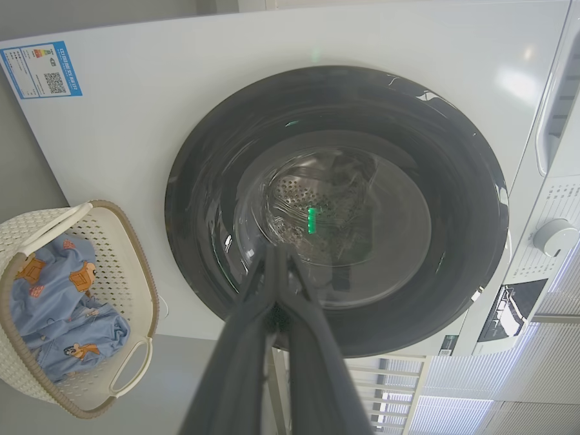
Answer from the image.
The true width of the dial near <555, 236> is 5.1 cm.
